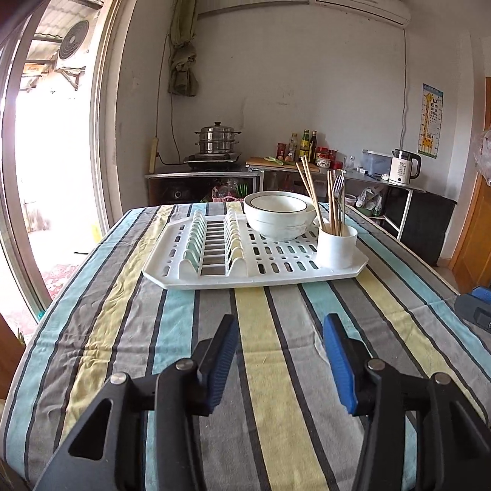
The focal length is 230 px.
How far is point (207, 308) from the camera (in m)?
0.30
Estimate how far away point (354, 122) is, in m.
1.52
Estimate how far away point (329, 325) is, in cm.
11.1
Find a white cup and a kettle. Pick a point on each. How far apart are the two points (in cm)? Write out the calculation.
White cup: pixel (334, 249), depth ≈ 37.5 cm
Kettle: pixel (400, 173), depth ≈ 128.8 cm
Difference across the image ≈ 89.0 cm
Depth difference = 128.8 - 37.5 = 91.3 cm
Distance = √(difference across the image² + depth difference²) = √(89.0² + 91.3²) = 127.5 cm
